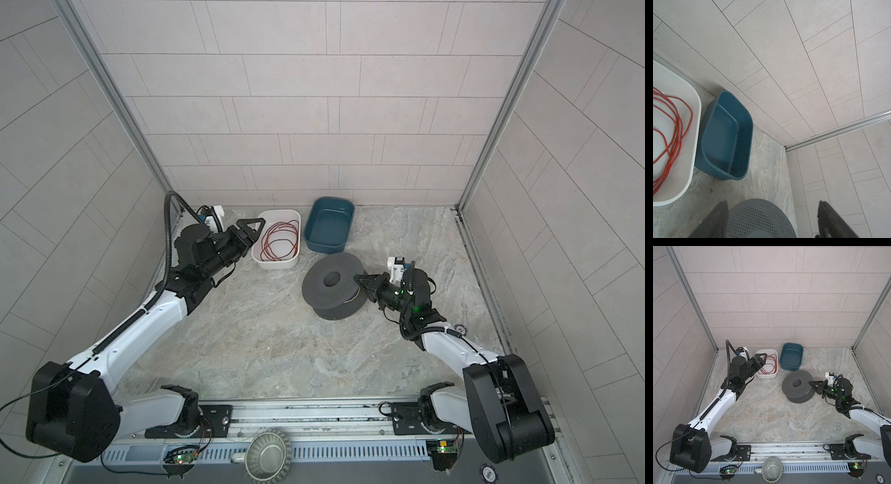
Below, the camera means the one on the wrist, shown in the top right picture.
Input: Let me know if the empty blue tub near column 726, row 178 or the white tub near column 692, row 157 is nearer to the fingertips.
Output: It would be the white tub.
